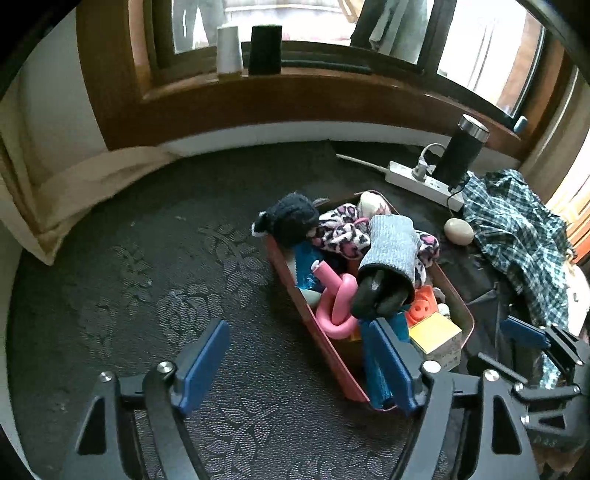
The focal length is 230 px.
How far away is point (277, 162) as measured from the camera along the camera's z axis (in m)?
0.409

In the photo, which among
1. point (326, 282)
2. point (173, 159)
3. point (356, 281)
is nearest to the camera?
point (356, 281)

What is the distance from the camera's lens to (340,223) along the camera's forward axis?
21.9 centimetres

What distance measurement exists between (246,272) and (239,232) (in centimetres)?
6.6

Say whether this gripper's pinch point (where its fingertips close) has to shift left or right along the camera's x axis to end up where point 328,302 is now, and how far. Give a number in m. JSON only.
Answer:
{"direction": "right", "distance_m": 0.030}

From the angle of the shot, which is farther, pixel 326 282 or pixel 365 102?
pixel 365 102

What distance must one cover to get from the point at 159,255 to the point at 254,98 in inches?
13.02

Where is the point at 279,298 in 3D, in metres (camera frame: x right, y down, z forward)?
(-0.023, 0.048, 0.277)

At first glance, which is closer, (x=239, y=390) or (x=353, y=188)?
(x=239, y=390)

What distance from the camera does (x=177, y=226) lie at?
319 millimetres

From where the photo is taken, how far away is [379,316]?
16.6cm

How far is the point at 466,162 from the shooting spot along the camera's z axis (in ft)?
1.147

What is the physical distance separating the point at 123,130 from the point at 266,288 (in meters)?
0.424

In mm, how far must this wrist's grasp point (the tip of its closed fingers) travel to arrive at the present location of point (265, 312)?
144

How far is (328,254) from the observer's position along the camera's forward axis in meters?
0.227

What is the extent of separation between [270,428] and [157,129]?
1.717 ft

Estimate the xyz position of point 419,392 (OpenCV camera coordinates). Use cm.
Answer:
(4.3, 4.7, 6.2)

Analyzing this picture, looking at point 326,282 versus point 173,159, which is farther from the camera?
point 173,159

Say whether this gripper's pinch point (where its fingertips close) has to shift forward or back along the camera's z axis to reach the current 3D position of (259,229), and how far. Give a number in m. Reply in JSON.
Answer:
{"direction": "forward", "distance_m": 0.106}

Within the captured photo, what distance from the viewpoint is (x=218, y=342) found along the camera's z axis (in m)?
0.100

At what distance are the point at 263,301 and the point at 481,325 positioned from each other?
1.147 feet

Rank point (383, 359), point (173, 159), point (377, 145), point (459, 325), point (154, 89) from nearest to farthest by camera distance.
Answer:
point (383, 359) → point (459, 325) → point (154, 89) → point (173, 159) → point (377, 145)

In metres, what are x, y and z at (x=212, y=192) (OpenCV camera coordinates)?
(-0.145, -0.115, 0.358)

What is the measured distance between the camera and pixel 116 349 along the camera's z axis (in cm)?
21.5

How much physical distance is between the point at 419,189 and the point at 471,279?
0.677ft

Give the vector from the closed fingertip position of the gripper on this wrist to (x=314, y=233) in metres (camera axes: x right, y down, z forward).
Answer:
(0.017, -0.060, 0.093)

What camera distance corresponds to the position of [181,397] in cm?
6.1
